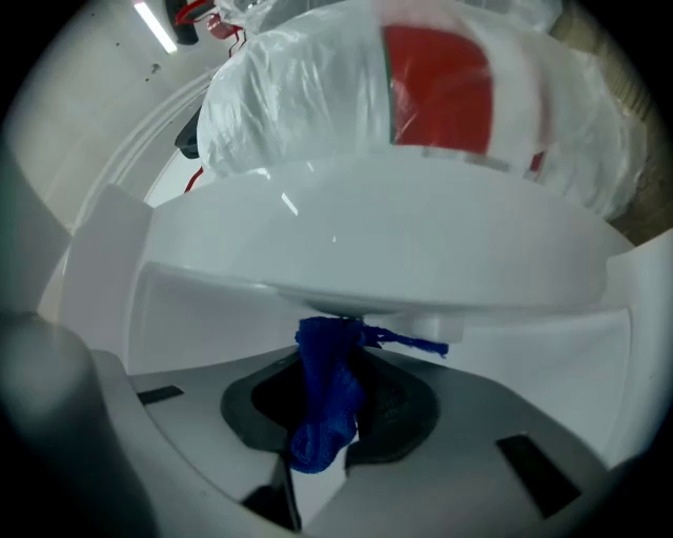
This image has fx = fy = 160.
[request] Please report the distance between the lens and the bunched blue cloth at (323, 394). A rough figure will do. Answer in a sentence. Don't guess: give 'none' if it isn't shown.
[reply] Its depth is about 3 inches.
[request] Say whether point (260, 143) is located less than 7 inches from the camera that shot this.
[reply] Yes
